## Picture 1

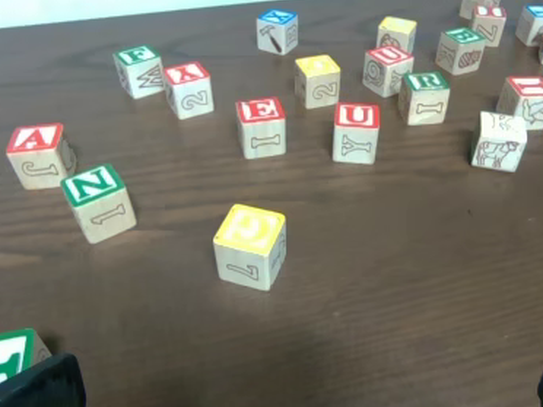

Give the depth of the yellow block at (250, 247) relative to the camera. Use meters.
0.237m
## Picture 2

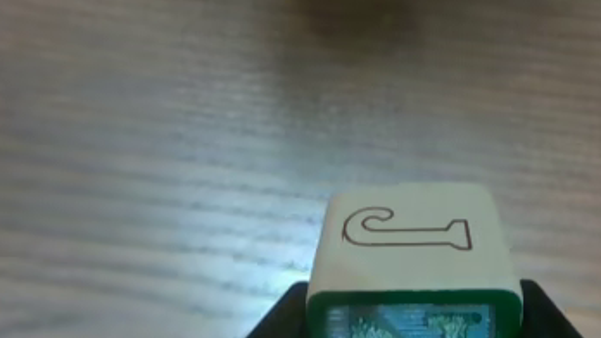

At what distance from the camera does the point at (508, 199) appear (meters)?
0.175m
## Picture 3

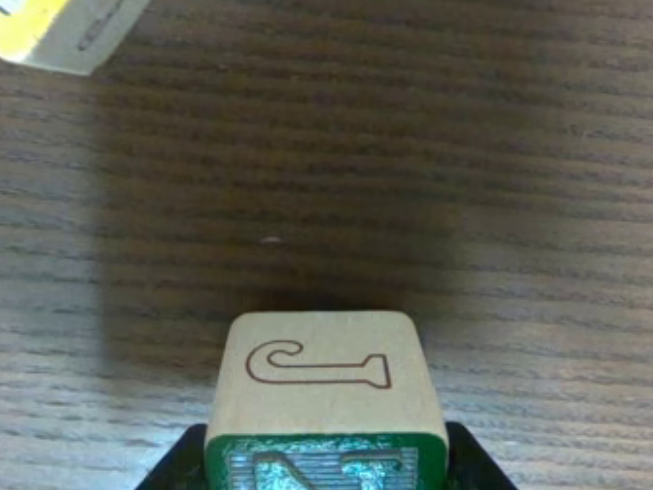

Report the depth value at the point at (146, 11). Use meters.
0.096m
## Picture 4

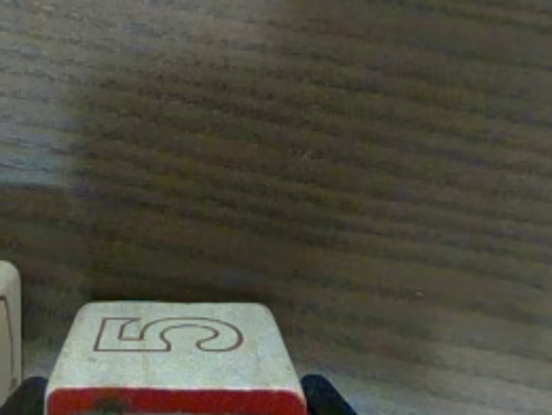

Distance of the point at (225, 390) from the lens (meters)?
0.076m
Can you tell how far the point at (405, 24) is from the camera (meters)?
0.109m
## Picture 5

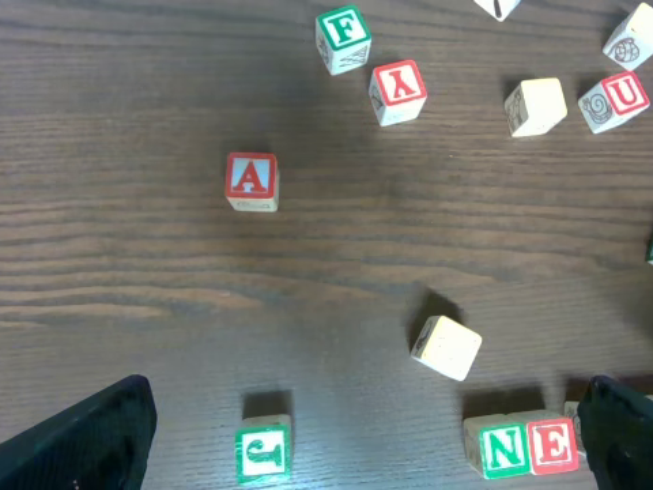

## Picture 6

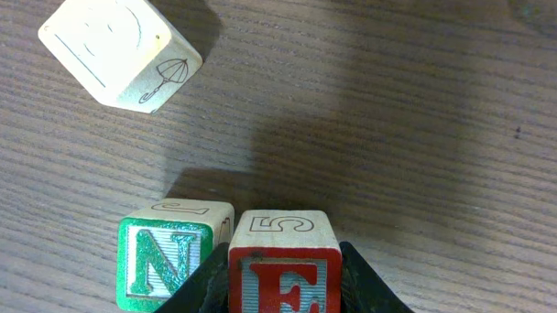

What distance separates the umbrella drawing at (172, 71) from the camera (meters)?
0.100m
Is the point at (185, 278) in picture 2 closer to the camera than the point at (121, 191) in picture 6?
no
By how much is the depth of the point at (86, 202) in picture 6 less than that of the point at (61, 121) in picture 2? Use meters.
0.058m
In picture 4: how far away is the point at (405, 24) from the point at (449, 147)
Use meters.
0.020m
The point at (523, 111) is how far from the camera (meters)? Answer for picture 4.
0.113m
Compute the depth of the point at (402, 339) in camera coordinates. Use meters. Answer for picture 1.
0.229m
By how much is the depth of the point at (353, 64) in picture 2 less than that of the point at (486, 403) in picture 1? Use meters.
0.034m
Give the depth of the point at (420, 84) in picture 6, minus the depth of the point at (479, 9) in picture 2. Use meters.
-0.052m
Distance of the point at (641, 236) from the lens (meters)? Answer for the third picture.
0.111m
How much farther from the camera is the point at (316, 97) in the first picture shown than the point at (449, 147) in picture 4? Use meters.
0.268m
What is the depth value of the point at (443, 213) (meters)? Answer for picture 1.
0.292m
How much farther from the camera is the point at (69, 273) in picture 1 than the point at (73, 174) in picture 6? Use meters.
0.149m
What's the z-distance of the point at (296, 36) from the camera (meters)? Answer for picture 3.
0.099m
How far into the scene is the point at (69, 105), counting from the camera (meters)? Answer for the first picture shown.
0.399m
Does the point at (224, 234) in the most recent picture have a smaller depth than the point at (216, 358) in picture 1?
yes
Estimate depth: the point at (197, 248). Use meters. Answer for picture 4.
0.110m
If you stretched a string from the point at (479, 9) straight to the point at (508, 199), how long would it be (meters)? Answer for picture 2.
0.062m
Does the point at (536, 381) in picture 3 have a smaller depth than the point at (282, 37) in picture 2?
yes
